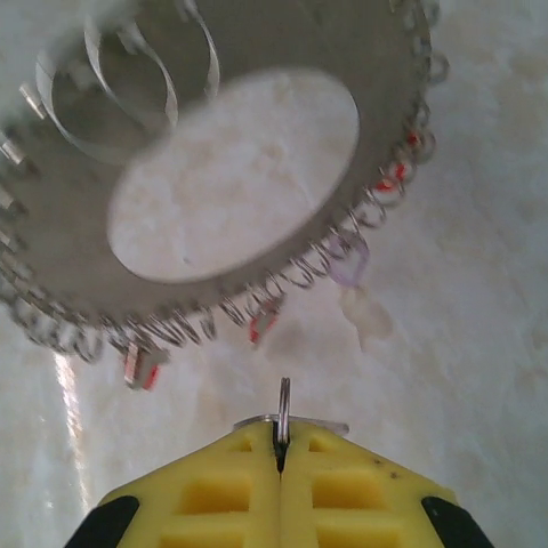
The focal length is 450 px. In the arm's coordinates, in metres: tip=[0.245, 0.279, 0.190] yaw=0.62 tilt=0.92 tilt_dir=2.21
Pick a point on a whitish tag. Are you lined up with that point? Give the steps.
Whitish tag: pixel (362, 315)
Spot straight below the gripper: (285, 483)
Error right in the picture ≈ 0.051 m
Error up in the picture ≈ 0.100 m
Picture right, in the arm's axes = (cos(yaw), sin(yaw)) = (cos(0.62), sin(0.62)) = (0.814, 0.581)
Picture up, in the arm's axes = (-sin(yaw), cos(yaw)) = (-0.581, 0.814)
Move = error right · picture right + error up · picture up = 0.051 · (0.814, 0.581) + 0.100 · (-0.581, 0.814) = (-0.017, 0.111) m
Goal = tip + move = (0.245, 0.279) + (-0.017, 0.111) = (0.228, 0.390) m
Length of the move = √((-0.017)² + 0.111²) = 0.112 m
Lined up (within 0.02 m)? 0.112 ≥ 0.02, so no
